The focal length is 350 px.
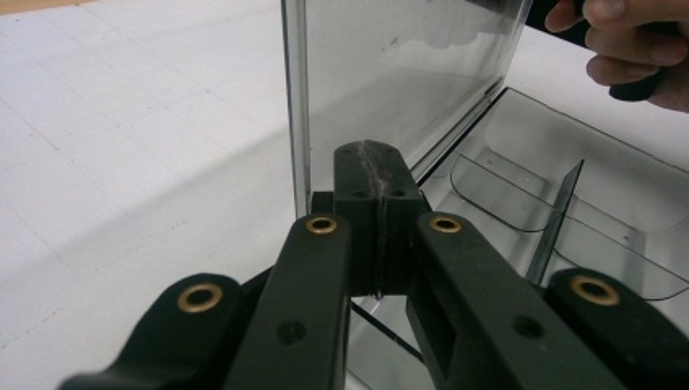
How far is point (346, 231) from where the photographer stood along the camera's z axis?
76 mm

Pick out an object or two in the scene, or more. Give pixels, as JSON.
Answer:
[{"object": "lid", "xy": [390, 73]}]

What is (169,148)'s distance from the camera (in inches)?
7.55

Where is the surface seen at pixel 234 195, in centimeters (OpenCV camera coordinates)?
(-5.5, 0.0, 17.8)

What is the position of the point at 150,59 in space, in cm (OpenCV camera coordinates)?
(-13.7, -9.6, 24.7)

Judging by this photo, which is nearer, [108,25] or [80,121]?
[80,121]

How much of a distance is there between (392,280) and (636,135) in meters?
0.33

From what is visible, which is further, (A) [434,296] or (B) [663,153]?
(B) [663,153]

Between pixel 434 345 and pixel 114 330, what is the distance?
115 millimetres

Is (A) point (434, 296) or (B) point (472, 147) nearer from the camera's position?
(A) point (434, 296)

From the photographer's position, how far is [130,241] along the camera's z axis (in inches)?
5.91

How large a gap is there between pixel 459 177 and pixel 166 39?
9.41 inches

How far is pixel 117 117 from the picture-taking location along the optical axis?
20.1 cm

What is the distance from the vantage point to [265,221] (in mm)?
170

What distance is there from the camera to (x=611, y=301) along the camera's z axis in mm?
58

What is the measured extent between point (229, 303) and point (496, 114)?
0.702 feet

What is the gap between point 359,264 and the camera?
0.283 ft

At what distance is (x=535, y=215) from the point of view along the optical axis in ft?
0.67
